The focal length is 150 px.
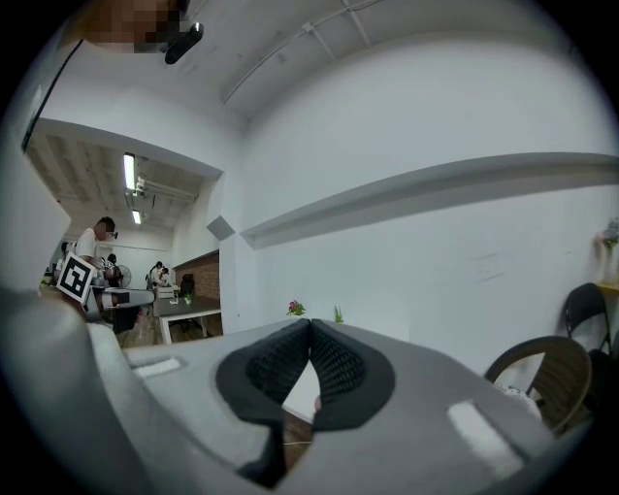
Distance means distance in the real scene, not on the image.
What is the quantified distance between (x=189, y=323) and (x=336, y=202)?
13.284 ft

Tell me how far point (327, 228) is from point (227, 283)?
43.31 inches

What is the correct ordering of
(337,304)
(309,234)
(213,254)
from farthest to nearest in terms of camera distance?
(213,254) → (309,234) → (337,304)

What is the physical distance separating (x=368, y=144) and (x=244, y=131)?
71.35 inches

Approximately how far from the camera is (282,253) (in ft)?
3.836

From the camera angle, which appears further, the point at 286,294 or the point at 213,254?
the point at 213,254

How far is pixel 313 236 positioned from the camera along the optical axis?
1016 mm

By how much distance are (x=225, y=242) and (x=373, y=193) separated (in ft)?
4.669

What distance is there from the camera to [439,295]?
1.840 ft

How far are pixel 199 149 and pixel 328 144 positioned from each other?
1.305m

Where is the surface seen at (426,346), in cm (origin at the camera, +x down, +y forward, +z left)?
(51.5, 55.4, -60.6)

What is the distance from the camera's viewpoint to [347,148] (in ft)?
2.417

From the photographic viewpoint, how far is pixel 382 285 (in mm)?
728

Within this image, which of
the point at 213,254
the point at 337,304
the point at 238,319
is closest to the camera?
the point at 337,304

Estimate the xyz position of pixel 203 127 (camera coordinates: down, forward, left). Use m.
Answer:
(-1.308, 1.111, 1.166)

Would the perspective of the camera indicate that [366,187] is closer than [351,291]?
Yes

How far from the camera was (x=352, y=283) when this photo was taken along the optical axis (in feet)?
2.711

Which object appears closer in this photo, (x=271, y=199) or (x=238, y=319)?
(x=271, y=199)

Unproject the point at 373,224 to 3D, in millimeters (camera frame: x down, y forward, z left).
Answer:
(-130, 791, -363)

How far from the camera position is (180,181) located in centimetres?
266.7

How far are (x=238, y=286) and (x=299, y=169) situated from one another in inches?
43.02

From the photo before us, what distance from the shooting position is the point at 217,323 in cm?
195.1

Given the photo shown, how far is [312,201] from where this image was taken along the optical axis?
840 millimetres
